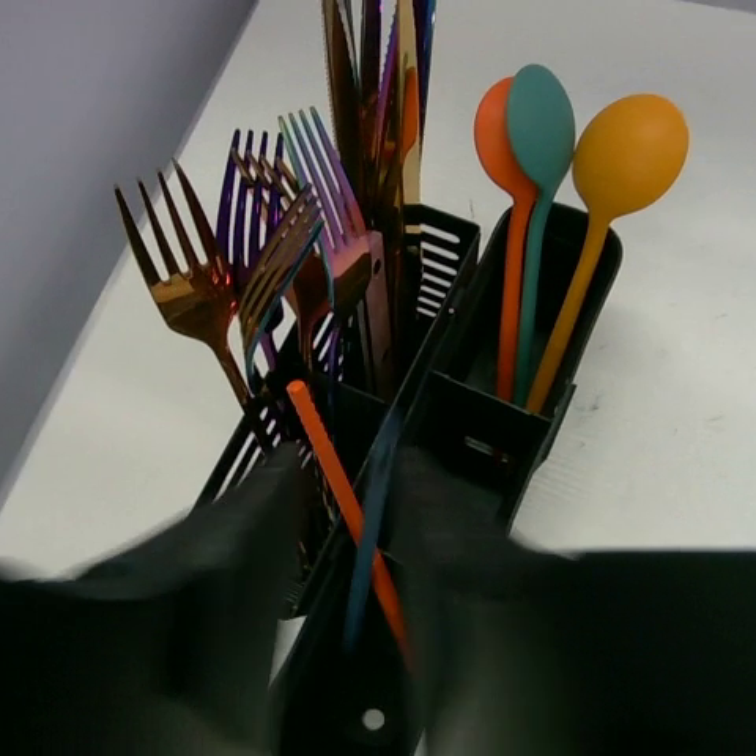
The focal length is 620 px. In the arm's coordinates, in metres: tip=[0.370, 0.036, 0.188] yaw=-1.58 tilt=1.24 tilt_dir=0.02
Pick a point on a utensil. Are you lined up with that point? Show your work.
Utensil: pixel (635, 145)
Where the gripper would land if lowered straight down: (385, 539)
Error right in the image: about 0.094 m
Error up in the image: about 0.118 m
Image right, in the arm's axes = (cos(yaw), sin(yaw)) = (cos(-1.58), sin(-1.58)) = (-0.009, -1.000)
Image up, in the arm's axes = (-sin(yaw), cos(yaw)) = (1.000, -0.009)
Move = error right * image right + error up * image up = 0.094 * (-0.009, -1.000) + 0.118 * (1.000, -0.009) = (0.117, -0.095) m
New position = tip + move = (0.370, 0.036) + (0.117, -0.095) = (0.487, -0.059) m
Length of the move = sqrt(0.117^2 + (-0.095)^2) = 0.151 m
Lined up (within 0.02 m)? 0.151 >= 0.02, so no
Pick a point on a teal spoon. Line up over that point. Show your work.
Teal spoon: pixel (541, 114)
Where the gripper would land if lowered straight down: (385, 539)
Error right in the image: about 0.064 m
Error up in the image: about 0.137 m
Image right, in the arm's axes = (cos(yaw), sin(yaw)) = (cos(-1.58), sin(-1.58)) = (-0.009, -1.000)
Image up, in the arm's axes = (-sin(yaw), cos(yaw)) = (1.000, -0.009)
Move = error right * image right + error up * image up = 0.064 * (-0.009, -1.000) + 0.137 * (1.000, -0.009) = (0.136, -0.065) m
New position = tip + move = (0.370, 0.036) + (0.136, -0.065) = (0.506, -0.029) m
Length of the move = sqrt(0.136^2 + (-0.065)^2) = 0.151 m
Lined up to begin with (within 0.02 m)? 0.151 >= 0.02, so no
